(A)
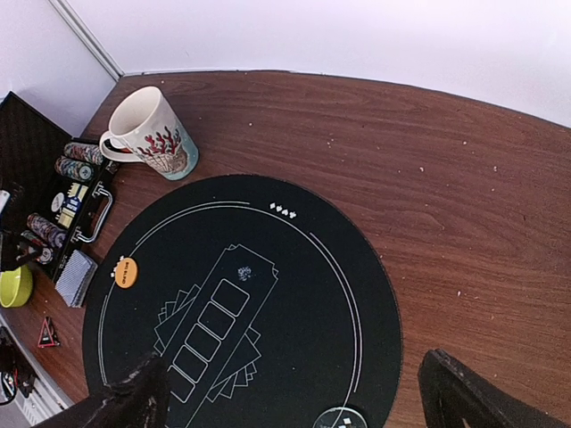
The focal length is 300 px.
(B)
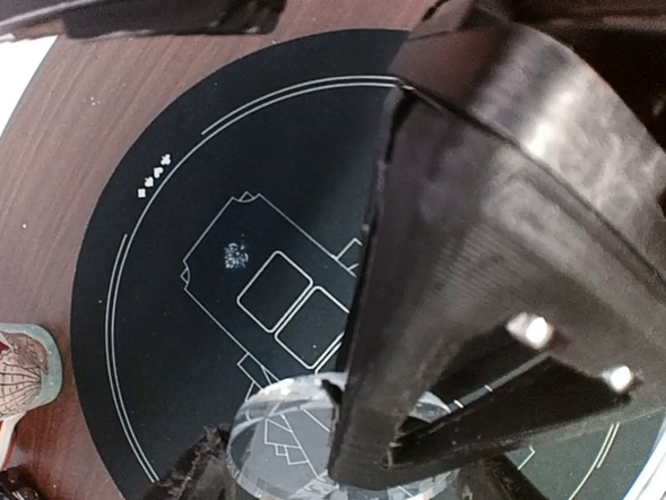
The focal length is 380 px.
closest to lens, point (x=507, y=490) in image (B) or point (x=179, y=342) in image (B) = point (x=507, y=490) in image (B)
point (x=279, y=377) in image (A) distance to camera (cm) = 32
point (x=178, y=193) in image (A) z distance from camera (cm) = 46
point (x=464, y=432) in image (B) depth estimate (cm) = 7
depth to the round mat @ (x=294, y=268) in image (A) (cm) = 37
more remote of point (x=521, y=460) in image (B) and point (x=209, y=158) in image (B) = point (x=209, y=158) in image (B)
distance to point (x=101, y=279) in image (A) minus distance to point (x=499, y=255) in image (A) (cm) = 12
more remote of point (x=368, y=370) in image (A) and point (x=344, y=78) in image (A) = point (x=344, y=78) in image (A)
